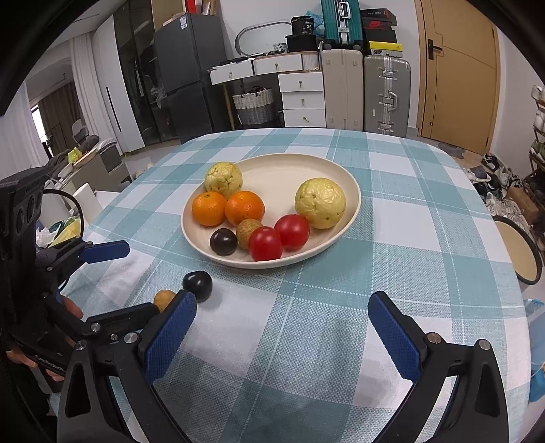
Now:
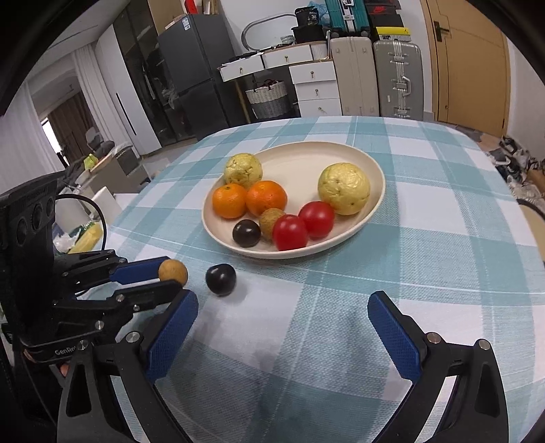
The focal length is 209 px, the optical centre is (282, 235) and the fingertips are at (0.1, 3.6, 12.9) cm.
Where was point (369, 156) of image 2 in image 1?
[347, 172]
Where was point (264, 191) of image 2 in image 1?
[243, 201]
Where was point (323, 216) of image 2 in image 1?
[298, 229]
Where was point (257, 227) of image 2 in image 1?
[234, 236]
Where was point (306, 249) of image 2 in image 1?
[280, 261]
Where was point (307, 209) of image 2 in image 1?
[283, 221]
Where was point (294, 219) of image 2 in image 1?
[270, 231]
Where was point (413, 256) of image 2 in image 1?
[384, 270]
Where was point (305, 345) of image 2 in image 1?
[278, 352]
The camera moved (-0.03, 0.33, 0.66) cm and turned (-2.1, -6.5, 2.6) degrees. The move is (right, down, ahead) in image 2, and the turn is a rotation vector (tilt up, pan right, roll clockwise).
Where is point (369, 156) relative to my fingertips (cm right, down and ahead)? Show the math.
In image 1: (347, 172)
Lens distortion: too large to triangulate
Estimated depth: about 22.0 cm
Right of the camera: about 10.3 cm
Down from the camera: about -9.3 cm
From the fingertips = (right, down, depth) - fingertips = (10.3, -9.3, 22.0) - (0.1, 3.6, 12.9) = (10.2, -12.9, 9.1) cm
Is that point where the fingertips would close? no
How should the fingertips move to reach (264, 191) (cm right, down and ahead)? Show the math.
In image 1: (243, 201)
Lens distortion: small
Corrected for the turn = (243, 201) rotated by (2.1, 6.5, -2.6) degrees = (265, 195)
Shift in y = 195 - 191 = 4 px, too small to triangulate
Estimated depth: about 20.7 cm
Right of the camera = (x - centre x) * depth / focal length = (264 - 282) * 20.7 / 209 = -1.8 cm
Down from the camera = (y - centre y) * depth / focal length = (191 - 235) * 20.7 / 209 = -4.4 cm
From the fingertips = (right, down, depth) - fingertips = (-1.8, -4.4, 20.7) - (0.1, 3.6, 12.9) = (-1.9, -8.0, 7.8) cm
Is that point where the fingertips would close? no
